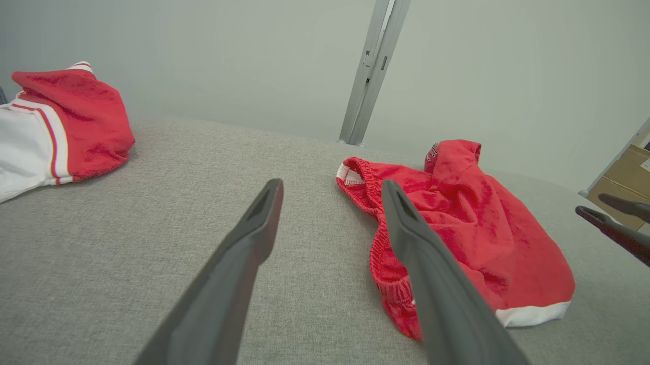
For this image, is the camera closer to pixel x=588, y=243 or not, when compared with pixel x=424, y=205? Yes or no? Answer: No
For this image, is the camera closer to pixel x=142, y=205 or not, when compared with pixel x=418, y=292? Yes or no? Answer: No
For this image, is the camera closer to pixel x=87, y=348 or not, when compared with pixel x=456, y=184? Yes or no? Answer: Yes
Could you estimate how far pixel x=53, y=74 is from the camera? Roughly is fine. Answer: 0.26 m
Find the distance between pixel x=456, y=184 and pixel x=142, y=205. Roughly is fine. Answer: 0.34 m
